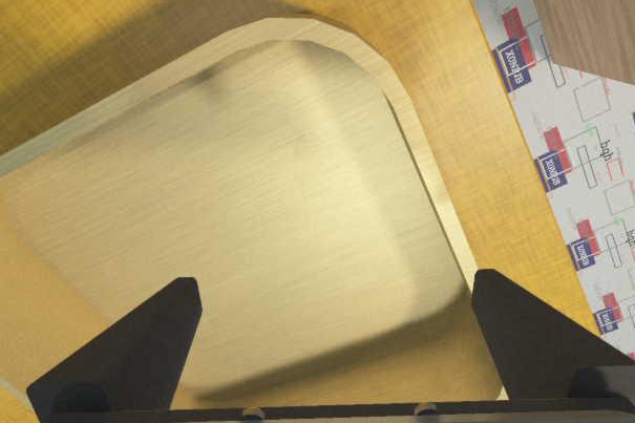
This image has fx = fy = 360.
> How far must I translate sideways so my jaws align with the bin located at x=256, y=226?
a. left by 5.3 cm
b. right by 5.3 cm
a
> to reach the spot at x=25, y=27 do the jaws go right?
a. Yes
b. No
b
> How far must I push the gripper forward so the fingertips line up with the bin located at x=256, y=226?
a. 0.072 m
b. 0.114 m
b
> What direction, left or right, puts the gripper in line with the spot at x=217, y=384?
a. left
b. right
a
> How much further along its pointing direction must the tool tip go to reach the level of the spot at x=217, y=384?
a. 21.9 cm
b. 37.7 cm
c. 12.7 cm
c
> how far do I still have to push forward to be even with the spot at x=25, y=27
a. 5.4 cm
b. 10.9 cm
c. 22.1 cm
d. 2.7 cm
b
